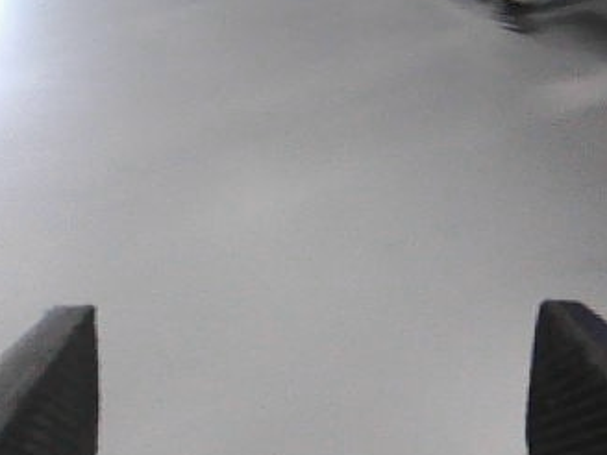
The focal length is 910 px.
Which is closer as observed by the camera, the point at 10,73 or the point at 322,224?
the point at 322,224

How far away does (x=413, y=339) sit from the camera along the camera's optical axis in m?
1.499

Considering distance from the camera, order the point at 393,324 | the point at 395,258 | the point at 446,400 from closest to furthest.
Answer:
1. the point at 446,400
2. the point at 393,324
3. the point at 395,258

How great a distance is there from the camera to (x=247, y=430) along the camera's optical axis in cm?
134.5

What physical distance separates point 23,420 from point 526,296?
154.2 cm

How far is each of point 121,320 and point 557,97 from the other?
119.1cm

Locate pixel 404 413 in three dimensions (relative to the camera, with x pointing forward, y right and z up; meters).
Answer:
(1.380, 0.148, -0.273)

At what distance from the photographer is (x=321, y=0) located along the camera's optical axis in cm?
251.9

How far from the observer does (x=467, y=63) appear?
224.9 cm

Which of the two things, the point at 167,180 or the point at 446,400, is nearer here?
the point at 446,400

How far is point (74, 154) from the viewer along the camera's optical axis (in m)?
1.876

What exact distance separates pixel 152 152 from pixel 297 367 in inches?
25.95

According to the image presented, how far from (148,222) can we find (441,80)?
0.856m

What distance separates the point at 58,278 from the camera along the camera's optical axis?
5.179ft

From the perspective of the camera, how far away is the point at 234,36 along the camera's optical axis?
2328mm

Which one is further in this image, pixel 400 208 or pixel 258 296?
pixel 400 208

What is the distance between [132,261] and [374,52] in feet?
3.145

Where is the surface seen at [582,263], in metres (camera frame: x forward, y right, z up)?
(1.664, 0.502, -0.064)

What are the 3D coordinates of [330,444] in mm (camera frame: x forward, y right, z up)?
(1330, 38, -306)

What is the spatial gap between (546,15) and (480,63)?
0.336 metres

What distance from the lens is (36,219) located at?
67.01 inches

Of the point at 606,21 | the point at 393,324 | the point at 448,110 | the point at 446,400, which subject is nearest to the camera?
the point at 446,400

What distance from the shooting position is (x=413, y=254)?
5.459ft
